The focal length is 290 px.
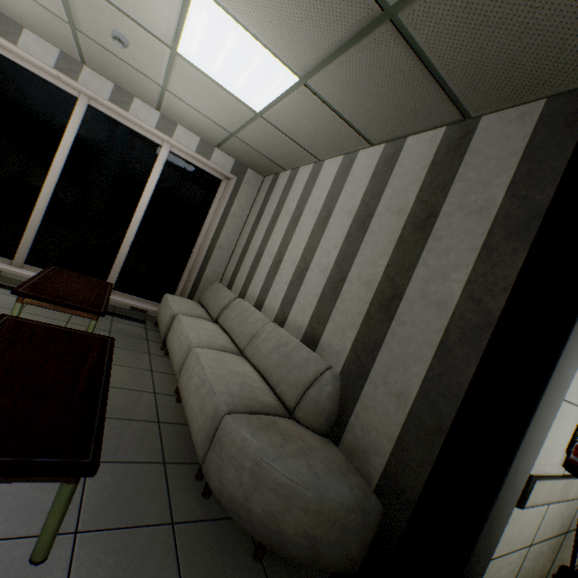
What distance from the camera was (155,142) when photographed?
4.79m

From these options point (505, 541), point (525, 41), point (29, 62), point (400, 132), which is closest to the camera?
point (525, 41)

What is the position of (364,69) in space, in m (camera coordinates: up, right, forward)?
(1.63, 0.56, 2.14)

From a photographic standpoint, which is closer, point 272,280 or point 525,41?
point 525,41

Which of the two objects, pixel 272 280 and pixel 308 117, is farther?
pixel 272 280

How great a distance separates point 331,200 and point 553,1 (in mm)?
2194

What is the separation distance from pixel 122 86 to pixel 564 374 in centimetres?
577

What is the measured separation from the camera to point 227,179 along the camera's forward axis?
5.44 meters

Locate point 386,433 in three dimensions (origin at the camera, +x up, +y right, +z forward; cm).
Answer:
(-96, 64, 192)

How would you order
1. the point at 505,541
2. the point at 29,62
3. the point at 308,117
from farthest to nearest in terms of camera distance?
1. the point at 29,62
2. the point at 308,117
3. the point at 505,541

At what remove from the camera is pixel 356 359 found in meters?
2.32

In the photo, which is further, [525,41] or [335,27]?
[335,27]

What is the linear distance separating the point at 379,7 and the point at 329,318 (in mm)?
2194

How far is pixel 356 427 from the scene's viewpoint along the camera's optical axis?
2.12 meters

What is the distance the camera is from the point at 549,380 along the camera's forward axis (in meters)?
1.35

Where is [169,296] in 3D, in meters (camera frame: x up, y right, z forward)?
(-0.13, -2.03, 4.91)

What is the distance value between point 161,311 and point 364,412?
12.5ft

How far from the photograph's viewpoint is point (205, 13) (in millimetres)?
2246

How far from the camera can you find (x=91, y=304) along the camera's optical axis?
3217mm

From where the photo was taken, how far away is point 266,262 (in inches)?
167

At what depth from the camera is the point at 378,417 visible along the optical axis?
1997 millimetres

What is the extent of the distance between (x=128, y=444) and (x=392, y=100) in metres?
3.40

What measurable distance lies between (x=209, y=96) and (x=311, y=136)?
4.34 ft
